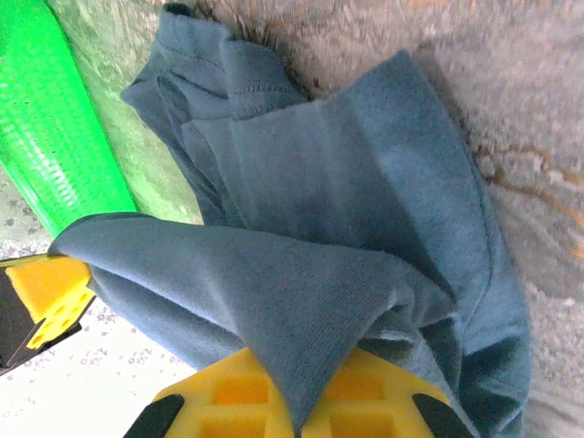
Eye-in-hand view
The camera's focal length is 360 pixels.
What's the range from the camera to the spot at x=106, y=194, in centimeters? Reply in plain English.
The spot at x=106, y=194 is at a depth of 42.3 cm.
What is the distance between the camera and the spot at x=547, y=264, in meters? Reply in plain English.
The estimated depth of the spot at x=547, y=264 from the camera is 0.105 m.
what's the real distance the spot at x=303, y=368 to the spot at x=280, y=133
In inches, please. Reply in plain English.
The distance of the spot at x=303, y=368 from the spot at x=280, y=133 is about 3.4 in.
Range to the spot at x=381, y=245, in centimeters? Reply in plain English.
The camera is separated from the spot at x=381, y=245 by 12.5 cm.
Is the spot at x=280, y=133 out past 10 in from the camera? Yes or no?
no
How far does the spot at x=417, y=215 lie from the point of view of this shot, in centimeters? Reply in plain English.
The z-distance from the camera to the spot at x=417, y=215 is 11.1 cm.
